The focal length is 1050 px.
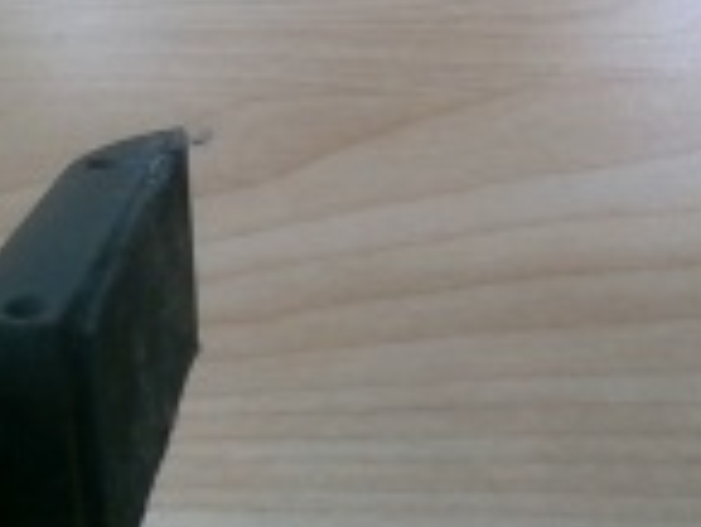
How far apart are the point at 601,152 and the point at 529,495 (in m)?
0.07

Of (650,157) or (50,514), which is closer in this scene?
(50,514)

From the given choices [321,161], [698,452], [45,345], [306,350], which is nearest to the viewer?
[45,345]

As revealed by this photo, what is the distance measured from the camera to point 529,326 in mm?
160

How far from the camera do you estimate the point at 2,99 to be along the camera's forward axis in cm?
22.7

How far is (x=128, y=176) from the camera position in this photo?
92 millimetres

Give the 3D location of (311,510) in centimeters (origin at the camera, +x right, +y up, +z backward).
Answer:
(-0.5, -3.3, -14.9)

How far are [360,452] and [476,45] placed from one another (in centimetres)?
9.1

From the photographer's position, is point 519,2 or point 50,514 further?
point 519,2

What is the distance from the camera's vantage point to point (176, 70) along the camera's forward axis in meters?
0.22

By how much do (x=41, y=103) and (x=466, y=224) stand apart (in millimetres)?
101

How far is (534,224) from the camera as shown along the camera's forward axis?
17.2cm

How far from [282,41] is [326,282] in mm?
69

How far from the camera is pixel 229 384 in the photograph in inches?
6.52

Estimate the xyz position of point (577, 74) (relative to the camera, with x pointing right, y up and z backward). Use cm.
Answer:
(4.3, 3.6, -19.4)

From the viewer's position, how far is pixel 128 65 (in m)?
0.23

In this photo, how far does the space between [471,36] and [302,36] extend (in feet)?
0.12

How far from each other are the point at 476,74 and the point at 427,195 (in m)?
0.03

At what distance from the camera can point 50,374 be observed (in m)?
0.07

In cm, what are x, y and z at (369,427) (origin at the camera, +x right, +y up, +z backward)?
(0.3, -2.3, -15.5)

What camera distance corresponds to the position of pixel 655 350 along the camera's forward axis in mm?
153

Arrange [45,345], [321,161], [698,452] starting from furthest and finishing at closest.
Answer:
[321,161] > [698,452] > [45,345]
